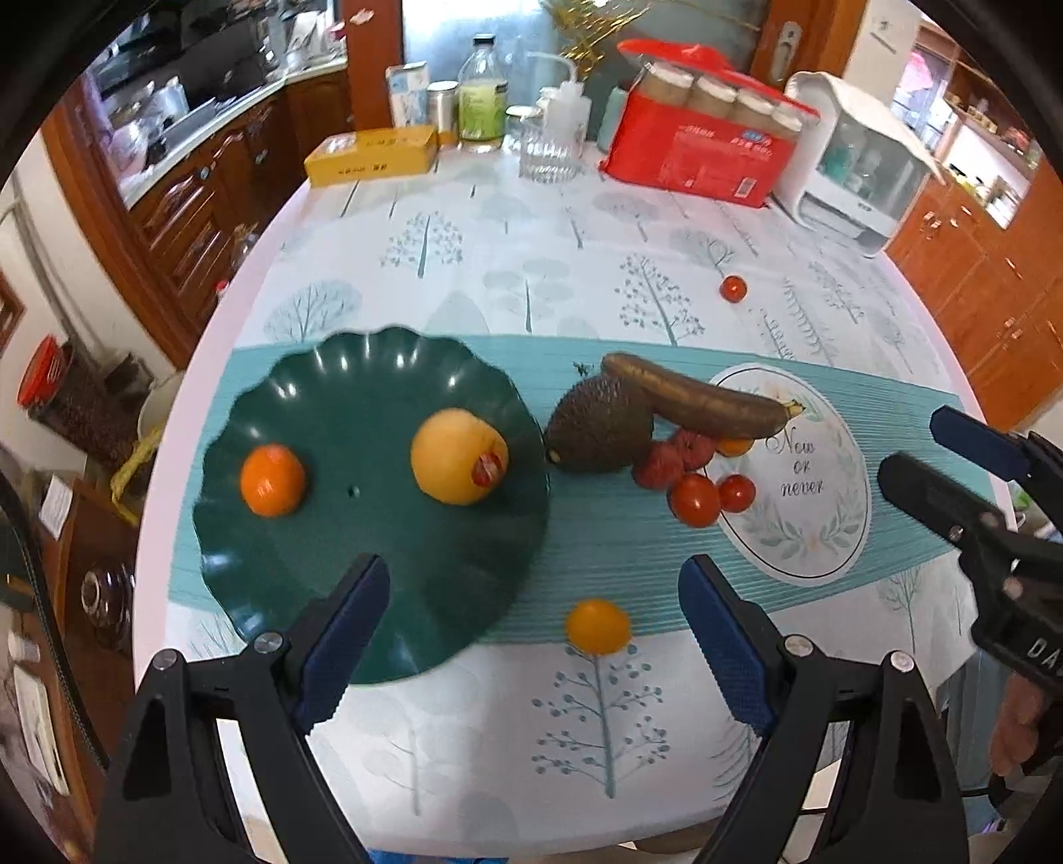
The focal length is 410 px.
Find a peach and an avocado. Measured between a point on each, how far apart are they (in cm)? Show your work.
Peach: at (458, 454), depth ≈ 21.5 cm
Avocado: at (597, 424), depth ≈ 23.1 cm
Difference in the image plane ≈ 7.8 cm
Depth difference = 23.1 - 21.5 = 1.6 cm
Distance = √(difference in the image plane² + depth difference²) = √(7.8² + 1.6²) = 8.0 cm
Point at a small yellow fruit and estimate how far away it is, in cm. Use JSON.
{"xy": [597, 627], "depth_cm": 20.5}
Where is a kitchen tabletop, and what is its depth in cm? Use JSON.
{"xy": [465, 763], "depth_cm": 18.3}
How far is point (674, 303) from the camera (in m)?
0.362
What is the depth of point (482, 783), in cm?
17.8
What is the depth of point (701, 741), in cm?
19.4
